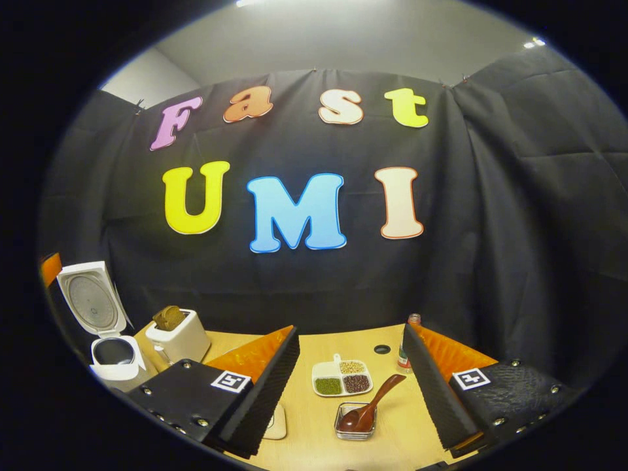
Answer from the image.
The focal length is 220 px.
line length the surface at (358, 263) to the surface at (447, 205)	43.5 centimetres
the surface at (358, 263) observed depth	71.7 centimetres
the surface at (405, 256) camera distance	71.5 centimetres
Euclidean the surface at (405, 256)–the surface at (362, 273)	17.5 centimetres
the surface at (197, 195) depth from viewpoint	71.3 centimetres
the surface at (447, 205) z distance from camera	68.3 centimetres
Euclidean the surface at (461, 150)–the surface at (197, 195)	108.8 centimetres
